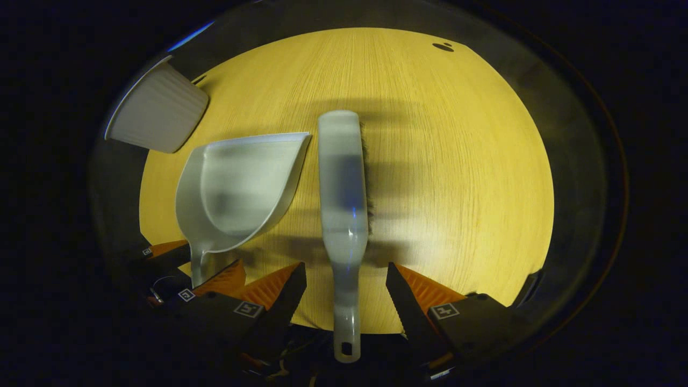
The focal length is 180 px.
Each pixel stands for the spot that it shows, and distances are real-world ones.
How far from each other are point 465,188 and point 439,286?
0.123 metres

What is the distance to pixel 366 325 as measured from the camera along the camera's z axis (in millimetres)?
155

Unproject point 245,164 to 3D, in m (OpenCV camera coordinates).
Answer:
(-0.130, -0.050, 0.194)

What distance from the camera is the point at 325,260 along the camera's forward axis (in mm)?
171

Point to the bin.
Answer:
(158, 110)

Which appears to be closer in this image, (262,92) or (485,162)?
(485,162)

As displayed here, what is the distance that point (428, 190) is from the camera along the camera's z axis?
0.164 meters

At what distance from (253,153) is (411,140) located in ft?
0.637

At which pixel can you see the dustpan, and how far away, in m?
[242,188], 0.191 m

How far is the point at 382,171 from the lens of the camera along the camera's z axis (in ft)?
0.566

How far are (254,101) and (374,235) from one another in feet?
0.953

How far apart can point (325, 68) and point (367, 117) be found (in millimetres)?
146

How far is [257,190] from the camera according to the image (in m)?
0.188

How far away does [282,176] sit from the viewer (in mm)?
186

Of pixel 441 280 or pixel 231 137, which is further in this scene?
pixel 231 137

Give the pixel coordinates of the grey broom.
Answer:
[344,177]

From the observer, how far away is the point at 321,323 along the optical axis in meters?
0.163

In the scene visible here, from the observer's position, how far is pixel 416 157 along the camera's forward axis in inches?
6.66

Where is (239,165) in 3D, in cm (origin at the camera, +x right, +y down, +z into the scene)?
(-14.0, -4.9, 19.5)
